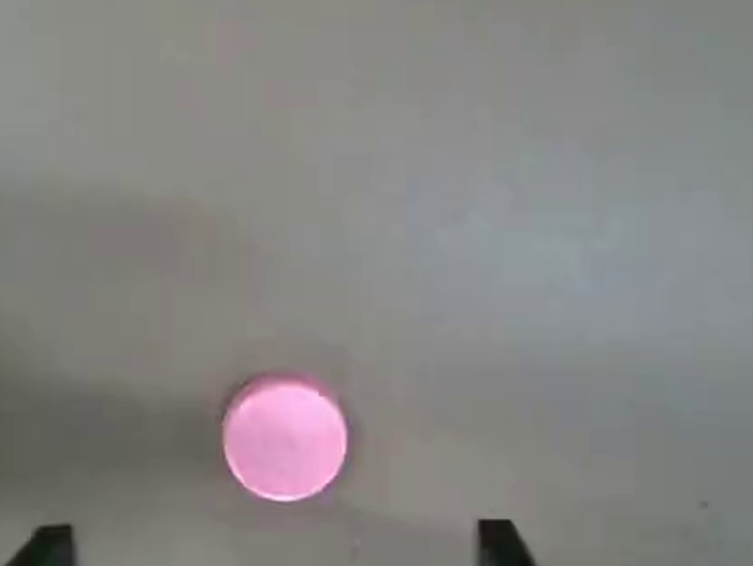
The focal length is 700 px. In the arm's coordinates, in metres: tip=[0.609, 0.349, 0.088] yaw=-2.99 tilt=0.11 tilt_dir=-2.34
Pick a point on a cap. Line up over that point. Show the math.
Cap: at (285, 433)
Where the gripper would land: (276, 440)
Error right in the picture ≈ 0.003 m
Error up in the picture ≈ 0.003 m
Picture right, in the arm's axes = (cos(yaw), sin(yaw)) = (cos(-2.99), sin(-2.99)) = (-0.989, -0.151)
Picture up, in the arm's axes = (-sin(yaw), cos(yaw)) = (0.151, -0.989)
Move = error right · picture right + error up · picture up = 0.003 · (-0.989, -0.151) + 0.003 · (0.151, -0.989) = (-0.003, -0.003) m
Goal = tip + move = (0.609, 0.349) + (-0.003, -0.003) = (0.606, 0.346) m
Distance to move = √((-0.003)² + (-0.003)²) = 0.004 m
Lined up before moving (within 0.02 m)? 0.004 < 0.02, so yes
